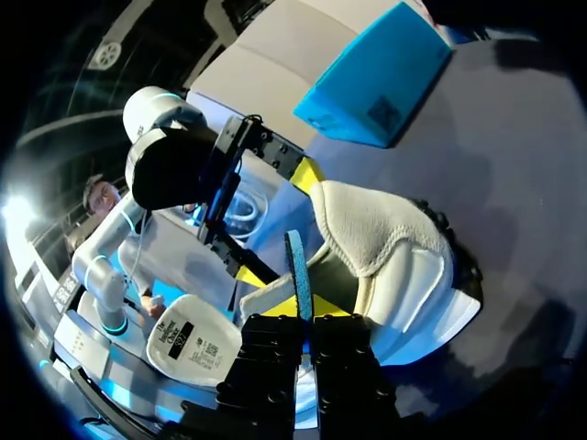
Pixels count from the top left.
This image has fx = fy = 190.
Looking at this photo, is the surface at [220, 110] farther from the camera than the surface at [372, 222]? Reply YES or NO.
YES.
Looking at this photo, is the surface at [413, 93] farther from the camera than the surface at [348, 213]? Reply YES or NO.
YES.
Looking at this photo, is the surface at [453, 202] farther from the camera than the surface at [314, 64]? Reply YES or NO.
NO.
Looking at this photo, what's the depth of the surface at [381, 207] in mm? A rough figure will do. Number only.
71
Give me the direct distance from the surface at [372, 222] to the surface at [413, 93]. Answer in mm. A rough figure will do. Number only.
295
